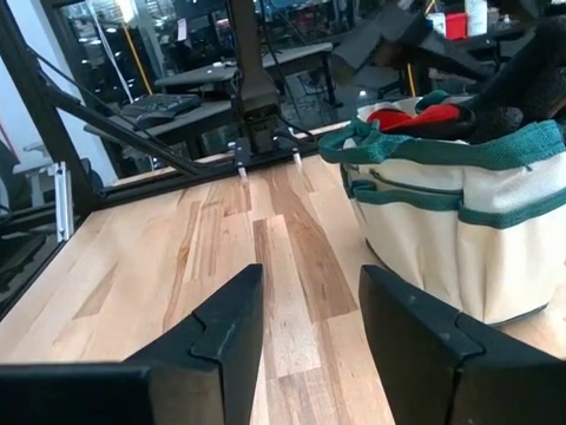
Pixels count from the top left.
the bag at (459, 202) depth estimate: 240 millimetres.
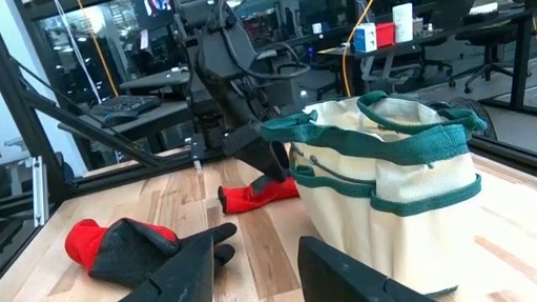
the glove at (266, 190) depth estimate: 503 millimetres.
